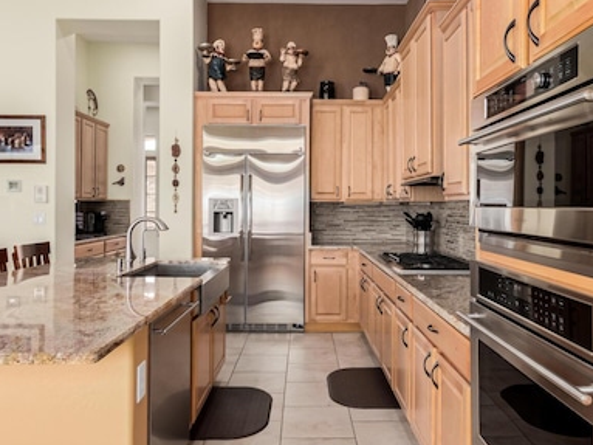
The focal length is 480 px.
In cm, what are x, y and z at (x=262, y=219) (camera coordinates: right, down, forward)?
(-33, -4, 469)

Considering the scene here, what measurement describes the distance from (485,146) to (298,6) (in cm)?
419

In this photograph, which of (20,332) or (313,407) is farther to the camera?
(313,407)

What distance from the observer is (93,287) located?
2.22 m

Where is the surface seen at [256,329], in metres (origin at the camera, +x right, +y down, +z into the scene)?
(-0.39, 1.05, 4.84)

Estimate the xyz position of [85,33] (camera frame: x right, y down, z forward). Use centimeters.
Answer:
(-207, -187, 467)

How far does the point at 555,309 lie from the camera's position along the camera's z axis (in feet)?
3.74

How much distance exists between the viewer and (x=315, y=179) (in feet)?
16.2

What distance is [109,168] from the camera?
6.40 metres

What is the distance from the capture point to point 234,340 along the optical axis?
456cm

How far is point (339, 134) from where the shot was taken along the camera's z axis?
4.89 metres

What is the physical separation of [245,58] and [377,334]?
3.12m

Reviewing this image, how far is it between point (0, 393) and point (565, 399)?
5.24 feet

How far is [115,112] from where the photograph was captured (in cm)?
631

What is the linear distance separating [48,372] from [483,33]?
181cm

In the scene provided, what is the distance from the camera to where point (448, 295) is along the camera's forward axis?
220 centimetres

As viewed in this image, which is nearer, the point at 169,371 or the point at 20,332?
the point at 20,332

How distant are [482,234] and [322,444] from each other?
1640 mm

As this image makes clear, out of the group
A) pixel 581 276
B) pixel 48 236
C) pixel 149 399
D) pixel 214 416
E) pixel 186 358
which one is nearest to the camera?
pixel 581 276

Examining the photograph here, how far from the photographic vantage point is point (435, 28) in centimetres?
275

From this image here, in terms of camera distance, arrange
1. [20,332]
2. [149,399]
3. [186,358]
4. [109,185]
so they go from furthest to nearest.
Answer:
1. [109,185]
2. [186,358]
3. [149,399]
4. [20,332]

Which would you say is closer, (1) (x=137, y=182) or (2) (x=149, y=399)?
(2) (x=149, y=399)

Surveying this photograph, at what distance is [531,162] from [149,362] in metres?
1.46
